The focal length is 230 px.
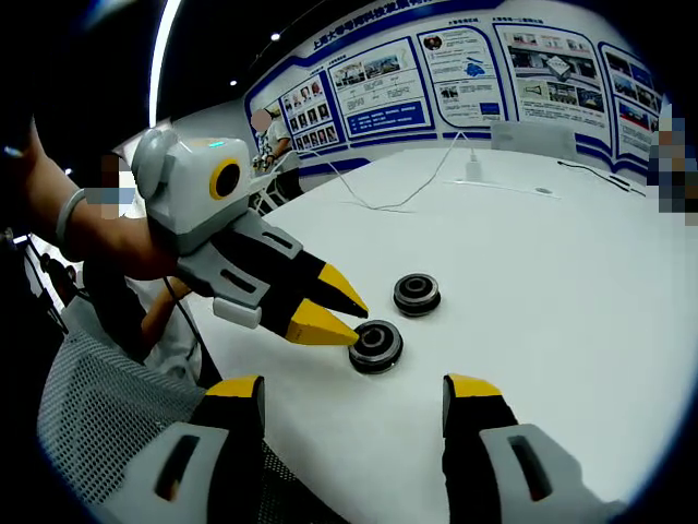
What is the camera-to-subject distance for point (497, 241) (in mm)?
261

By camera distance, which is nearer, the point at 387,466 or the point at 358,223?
the point at 387,466

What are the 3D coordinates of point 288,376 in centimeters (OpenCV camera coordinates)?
(-5.7, 9.3, 18.0)

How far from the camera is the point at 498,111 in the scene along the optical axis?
134.0 centimetres

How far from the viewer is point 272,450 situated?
4.85 inches

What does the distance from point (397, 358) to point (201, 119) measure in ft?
16.044

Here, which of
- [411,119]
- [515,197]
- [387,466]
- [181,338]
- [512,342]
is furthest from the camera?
[411,119]

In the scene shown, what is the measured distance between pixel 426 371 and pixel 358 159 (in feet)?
9.609

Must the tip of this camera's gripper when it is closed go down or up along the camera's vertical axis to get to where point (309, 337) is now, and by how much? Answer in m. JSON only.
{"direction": "up", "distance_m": 0.019}

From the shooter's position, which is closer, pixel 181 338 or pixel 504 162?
pixel 181 338

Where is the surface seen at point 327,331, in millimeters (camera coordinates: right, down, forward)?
(-16, 38, 138)

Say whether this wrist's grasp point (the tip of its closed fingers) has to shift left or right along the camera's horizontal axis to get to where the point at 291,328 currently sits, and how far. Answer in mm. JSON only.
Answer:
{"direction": "left", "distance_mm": 41}

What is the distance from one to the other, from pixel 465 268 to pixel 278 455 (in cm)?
25.4

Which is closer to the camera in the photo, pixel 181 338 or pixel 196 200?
pixel 196 200

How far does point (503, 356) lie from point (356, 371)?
0.119 m

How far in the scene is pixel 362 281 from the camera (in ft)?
0.879

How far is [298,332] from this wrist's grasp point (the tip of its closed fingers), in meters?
0.045

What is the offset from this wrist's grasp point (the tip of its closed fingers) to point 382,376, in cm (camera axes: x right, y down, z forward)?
(1.8, 2.0, 3.7)

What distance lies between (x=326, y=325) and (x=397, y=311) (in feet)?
0.314

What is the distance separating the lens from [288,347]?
0.209 meters

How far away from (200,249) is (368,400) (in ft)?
0.518

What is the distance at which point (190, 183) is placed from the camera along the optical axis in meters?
0.095

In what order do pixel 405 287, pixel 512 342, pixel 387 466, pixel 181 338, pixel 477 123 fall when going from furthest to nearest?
pixel 477 123
pixel 181 338
pixel 405 287
pixel 512 342
pixel 387 466

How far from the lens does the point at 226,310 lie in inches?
4.78

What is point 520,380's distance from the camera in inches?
4.71

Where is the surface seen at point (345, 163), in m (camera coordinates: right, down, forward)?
(-0.109, -1.420, 2.842)

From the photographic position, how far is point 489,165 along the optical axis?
583 mm
